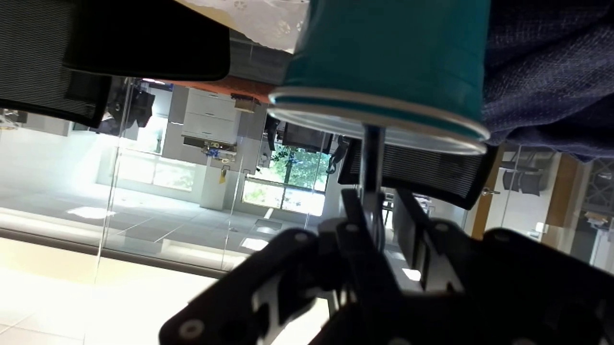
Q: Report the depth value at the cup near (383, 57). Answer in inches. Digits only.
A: 4.9
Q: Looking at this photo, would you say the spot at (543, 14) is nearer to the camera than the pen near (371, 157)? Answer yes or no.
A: No
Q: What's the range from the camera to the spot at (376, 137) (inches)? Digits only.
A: 6.2
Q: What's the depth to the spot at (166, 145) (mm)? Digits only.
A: 5299
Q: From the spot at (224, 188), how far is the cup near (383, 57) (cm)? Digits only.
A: 562.7
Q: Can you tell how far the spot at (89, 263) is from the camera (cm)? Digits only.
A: 350.6
